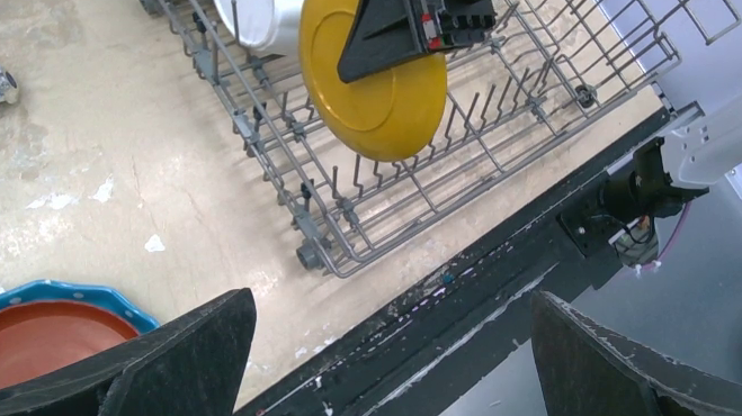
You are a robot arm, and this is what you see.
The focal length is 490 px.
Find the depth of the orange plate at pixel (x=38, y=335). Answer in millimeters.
409 millimetres

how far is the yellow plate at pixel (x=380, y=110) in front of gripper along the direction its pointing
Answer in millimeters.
212 millimetres

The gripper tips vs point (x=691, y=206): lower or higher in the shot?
Lower

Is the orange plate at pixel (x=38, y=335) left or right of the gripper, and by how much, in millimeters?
Left 313 millimetres

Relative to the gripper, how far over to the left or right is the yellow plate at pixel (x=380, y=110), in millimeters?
Left 18 millimetres

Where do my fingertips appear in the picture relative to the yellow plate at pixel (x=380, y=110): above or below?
Below

